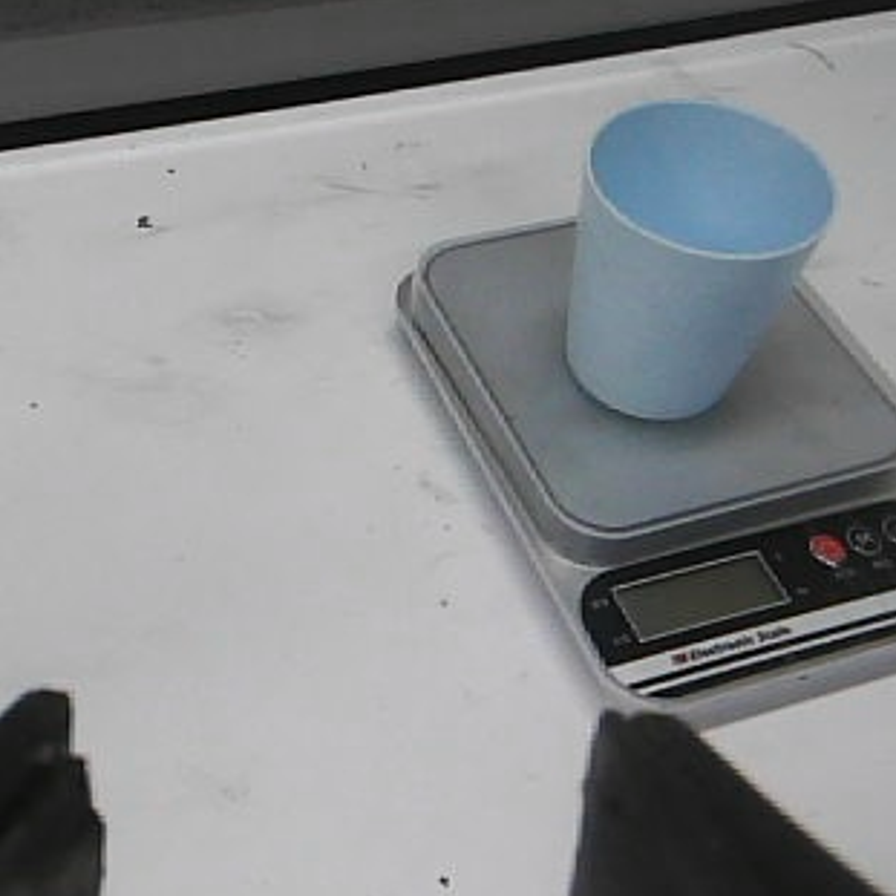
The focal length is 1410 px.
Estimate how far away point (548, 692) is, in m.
0.442
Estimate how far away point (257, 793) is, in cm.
41.1
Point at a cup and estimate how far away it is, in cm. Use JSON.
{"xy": [707, 205], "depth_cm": 45.8}
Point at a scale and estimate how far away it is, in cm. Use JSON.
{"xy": [753, 554], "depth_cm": 45.8}
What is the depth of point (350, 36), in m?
0.627
